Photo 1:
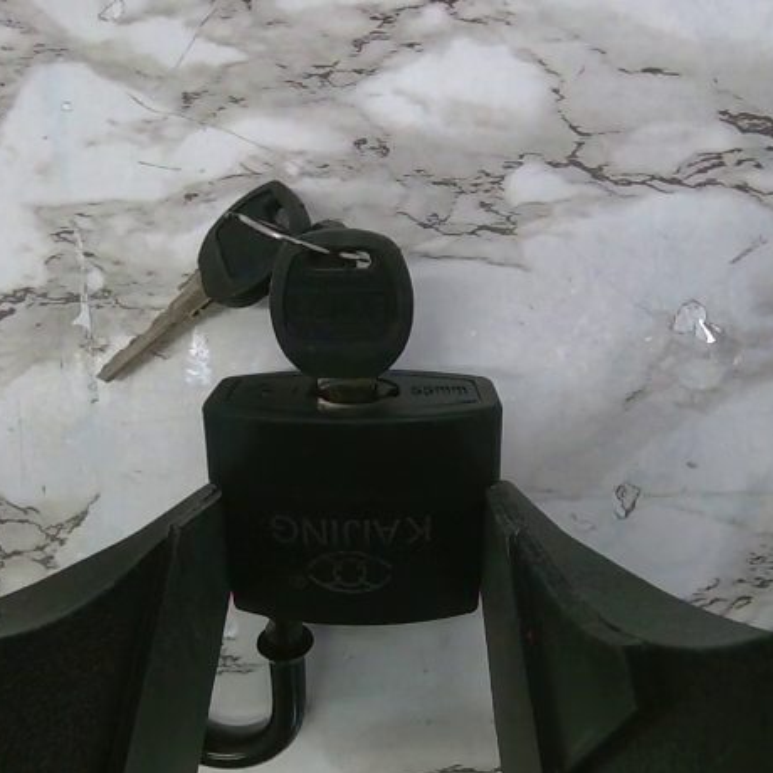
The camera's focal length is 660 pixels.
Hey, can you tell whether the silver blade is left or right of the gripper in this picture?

Left.

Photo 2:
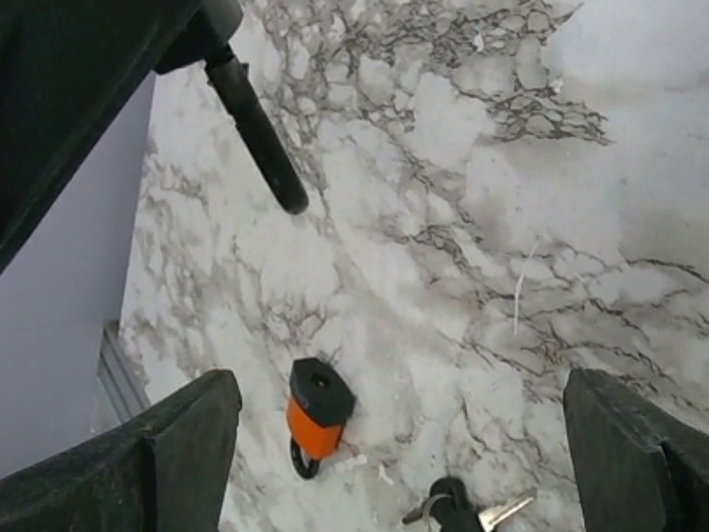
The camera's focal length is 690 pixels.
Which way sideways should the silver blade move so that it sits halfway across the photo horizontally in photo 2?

Left.

